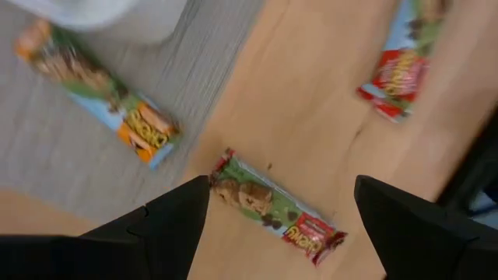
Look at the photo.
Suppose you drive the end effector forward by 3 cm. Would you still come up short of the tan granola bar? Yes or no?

yes

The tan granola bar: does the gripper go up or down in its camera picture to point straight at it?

down

